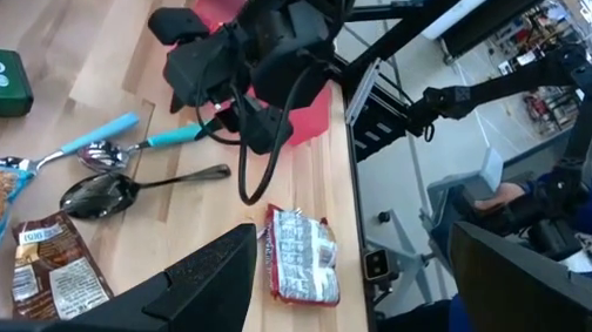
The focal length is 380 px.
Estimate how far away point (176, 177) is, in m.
0.45
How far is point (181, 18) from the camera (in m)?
0.41
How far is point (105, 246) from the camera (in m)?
0.37
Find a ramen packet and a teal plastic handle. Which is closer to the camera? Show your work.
Ramen packet: at (300, 243), depth ≈ 50.2 cm
Teal plastic handle: at (127, 121), depth ≈ 43.3 cm
Comparison: 43.3 < 50.2
Closer to the camera: teal plastic handle
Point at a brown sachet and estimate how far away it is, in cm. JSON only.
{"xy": [60, 285], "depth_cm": 31.3}
